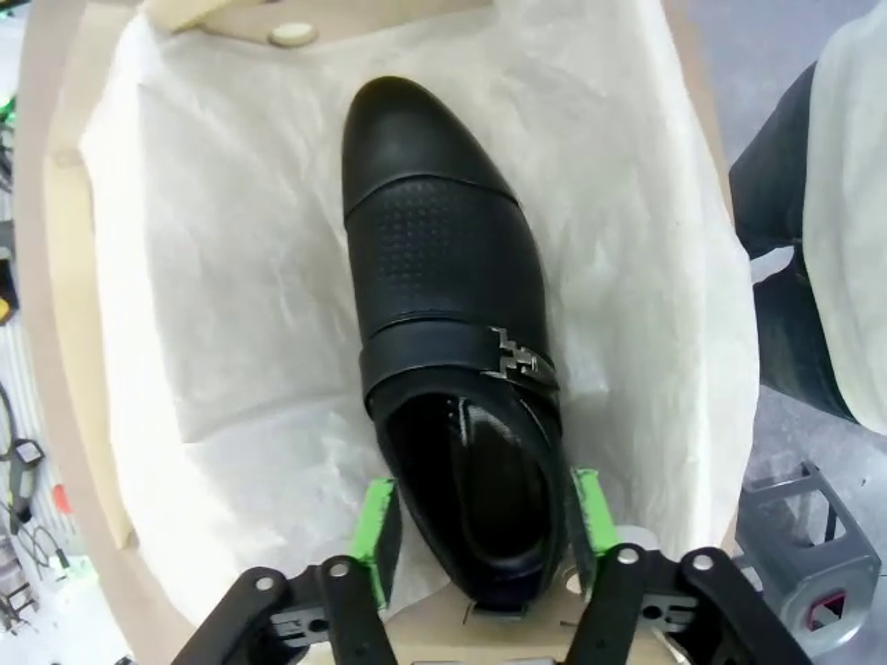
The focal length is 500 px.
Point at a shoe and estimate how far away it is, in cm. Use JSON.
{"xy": [458, 370], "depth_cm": 19.3}
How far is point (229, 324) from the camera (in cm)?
21.2
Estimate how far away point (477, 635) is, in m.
0.22
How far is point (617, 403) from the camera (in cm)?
23.3
